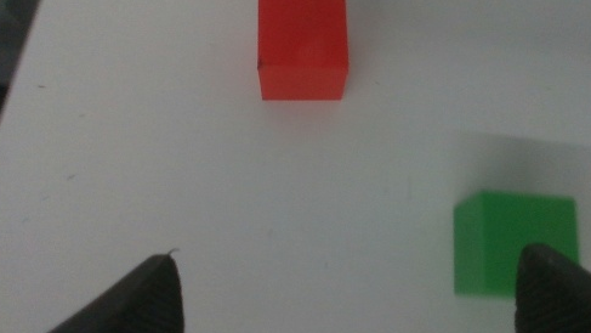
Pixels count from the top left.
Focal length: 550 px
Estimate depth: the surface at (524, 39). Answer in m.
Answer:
~0.347 m
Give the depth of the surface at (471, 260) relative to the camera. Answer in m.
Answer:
~0.281 m
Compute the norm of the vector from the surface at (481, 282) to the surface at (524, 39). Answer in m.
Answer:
~0.172 m
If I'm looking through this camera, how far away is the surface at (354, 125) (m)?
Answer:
~0.332 m
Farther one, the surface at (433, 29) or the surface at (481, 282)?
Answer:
the surface at (433, 29)
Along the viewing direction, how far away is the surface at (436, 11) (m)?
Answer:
~0.352 m
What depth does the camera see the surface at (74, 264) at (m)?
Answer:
~0.311 m
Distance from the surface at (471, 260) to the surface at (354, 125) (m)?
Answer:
~0.105 m
